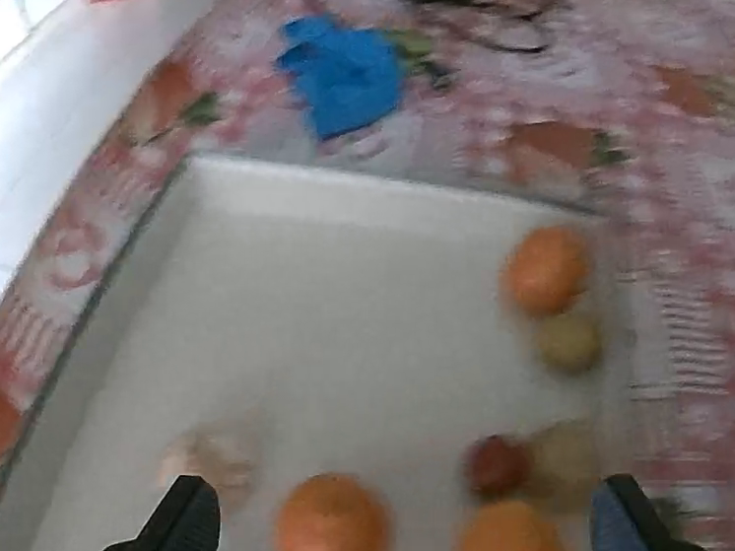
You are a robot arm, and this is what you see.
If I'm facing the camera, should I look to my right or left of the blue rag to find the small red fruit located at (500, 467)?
left
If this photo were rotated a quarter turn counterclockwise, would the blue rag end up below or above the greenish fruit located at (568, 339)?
below
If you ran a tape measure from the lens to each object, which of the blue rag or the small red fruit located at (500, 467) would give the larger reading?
the blue rag
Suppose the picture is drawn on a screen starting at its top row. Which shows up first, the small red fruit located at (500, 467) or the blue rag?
the blue rag
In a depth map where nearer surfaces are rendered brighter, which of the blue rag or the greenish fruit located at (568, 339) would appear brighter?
the greenish fruit
